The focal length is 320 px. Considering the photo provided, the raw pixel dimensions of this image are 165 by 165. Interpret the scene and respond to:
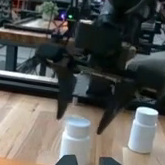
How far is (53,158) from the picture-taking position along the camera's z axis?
482mm

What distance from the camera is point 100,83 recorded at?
740 mm

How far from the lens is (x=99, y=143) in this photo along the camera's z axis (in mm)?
557

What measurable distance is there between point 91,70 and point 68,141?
103 mm

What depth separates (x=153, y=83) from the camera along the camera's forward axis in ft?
1.379

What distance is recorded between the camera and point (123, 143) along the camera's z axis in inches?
22.47

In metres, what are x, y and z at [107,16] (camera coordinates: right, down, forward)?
(0.031, -0.085, 0.438)

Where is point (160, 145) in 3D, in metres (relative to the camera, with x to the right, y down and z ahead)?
(0.140, 0.115, 0.588)

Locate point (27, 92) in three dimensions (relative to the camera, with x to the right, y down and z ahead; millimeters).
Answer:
(-131, 24, 762)

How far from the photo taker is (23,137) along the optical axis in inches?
21.11

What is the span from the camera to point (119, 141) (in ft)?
1.894

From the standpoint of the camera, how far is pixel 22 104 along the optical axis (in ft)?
2.270

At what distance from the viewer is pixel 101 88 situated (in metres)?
0.750

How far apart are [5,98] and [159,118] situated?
0.344 metres
